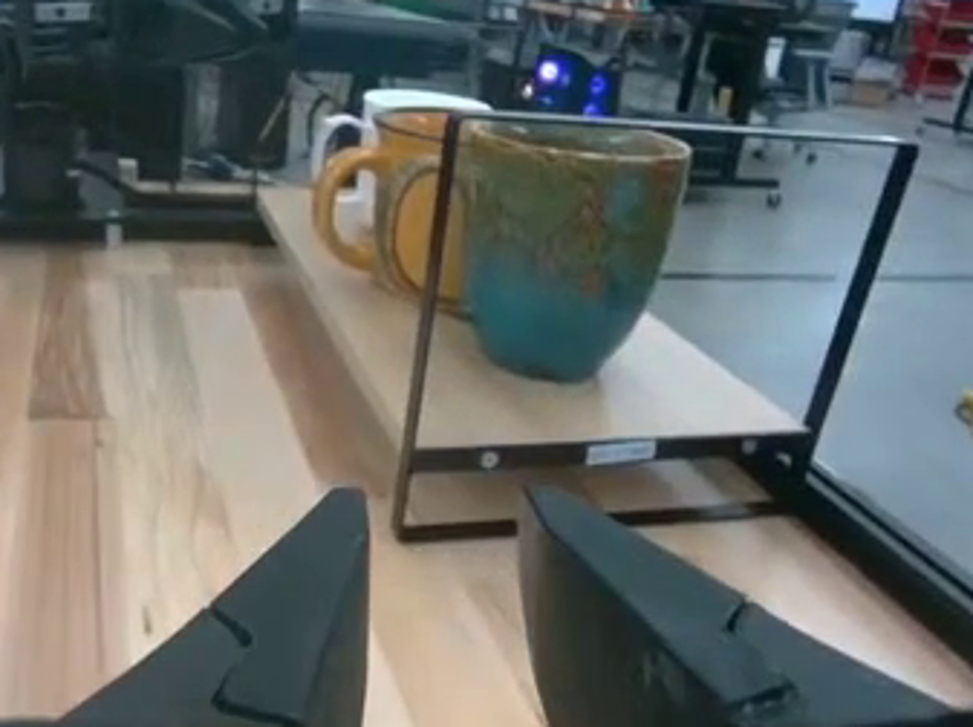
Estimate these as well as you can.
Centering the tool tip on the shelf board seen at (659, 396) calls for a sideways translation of 0.14 metres to the right.
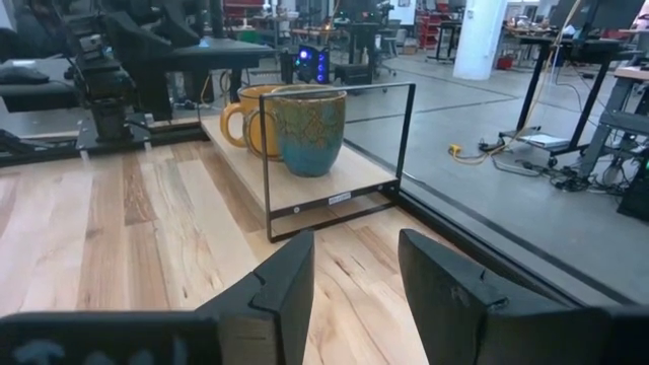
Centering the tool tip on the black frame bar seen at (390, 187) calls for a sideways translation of 0.08 metres to the right.
